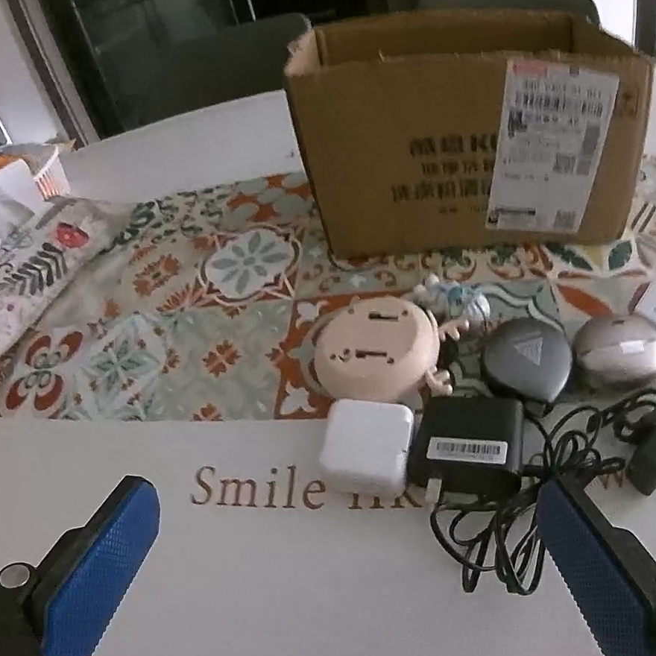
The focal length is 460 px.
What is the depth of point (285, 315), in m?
0.328
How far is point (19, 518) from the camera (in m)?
0.258
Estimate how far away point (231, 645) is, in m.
0.195
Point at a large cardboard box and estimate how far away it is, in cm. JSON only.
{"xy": [396, 101], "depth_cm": 24.3}
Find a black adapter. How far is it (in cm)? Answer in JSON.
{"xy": [466, 443], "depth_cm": 21.0}
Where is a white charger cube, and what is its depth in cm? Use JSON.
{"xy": [367, 440], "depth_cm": 22.4}
